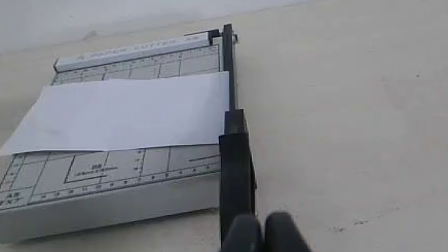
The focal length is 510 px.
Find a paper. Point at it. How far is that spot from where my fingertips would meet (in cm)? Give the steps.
Where the fingertips would meet: at (262, 248), depth ≈ 12.0 cm
Paper: at (114, 114), depth ≈ 44.0 cm
Ahead = object depth - fingertip depth = 44.0 - 12.0 = 32.0 cm
Right of the fingertips ≈ -13.0 cm
Down from the fingertips ≈ -3.1 cm
Distance = √(ahead² + right² + down²) = √(32.0² + (-13.0)² + (-3.1)²) = 34.7 cm
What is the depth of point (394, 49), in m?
0.530
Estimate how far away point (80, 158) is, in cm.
39.4
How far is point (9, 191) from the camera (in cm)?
37.6
